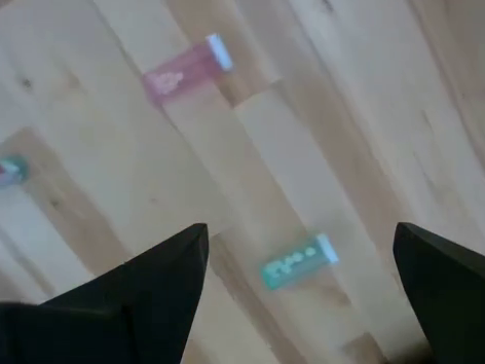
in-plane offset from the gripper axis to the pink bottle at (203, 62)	6 cm to the left, 5 cm up
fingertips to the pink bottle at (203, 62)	18 cm
